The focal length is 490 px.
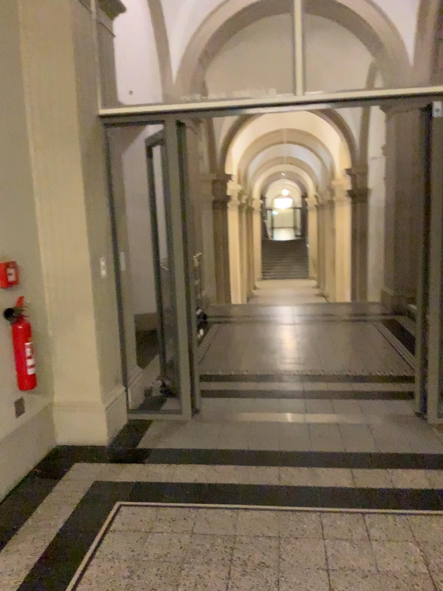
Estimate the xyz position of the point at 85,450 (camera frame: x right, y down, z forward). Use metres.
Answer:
(-0.88, 1.01, 3.19)

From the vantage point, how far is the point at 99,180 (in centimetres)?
336

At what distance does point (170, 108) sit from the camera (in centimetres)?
329

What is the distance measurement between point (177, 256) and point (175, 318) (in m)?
0.46

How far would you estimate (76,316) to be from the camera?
10.5 ft

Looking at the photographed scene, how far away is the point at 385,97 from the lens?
10.4 ft

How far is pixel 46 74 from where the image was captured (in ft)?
9.77

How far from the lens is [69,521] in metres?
2.41

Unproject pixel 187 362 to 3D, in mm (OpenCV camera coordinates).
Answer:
(-259, 501, 3607)

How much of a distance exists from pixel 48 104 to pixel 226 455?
2402mm

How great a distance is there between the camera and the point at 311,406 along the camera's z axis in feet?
12.5

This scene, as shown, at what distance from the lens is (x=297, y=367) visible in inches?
184

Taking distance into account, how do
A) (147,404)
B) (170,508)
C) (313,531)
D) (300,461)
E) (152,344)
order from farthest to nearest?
(152,344) → (147,404) → (300,461) → (170,508) → (313,531)

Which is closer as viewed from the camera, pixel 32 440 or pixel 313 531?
pixel 313 531

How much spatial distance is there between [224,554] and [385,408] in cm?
198

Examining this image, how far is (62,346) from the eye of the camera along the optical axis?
127 inches

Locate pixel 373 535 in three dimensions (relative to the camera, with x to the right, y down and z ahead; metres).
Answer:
(0.68, 1.09, 2.23)

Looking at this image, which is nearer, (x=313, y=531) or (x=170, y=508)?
(x=313, y=531)

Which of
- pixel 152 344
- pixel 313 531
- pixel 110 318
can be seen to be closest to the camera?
pixel 313 531

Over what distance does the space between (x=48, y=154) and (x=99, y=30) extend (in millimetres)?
1056

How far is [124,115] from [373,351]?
3189 millimetres

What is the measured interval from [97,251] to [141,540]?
1.82 m

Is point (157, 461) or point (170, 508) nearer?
point (170, 508)
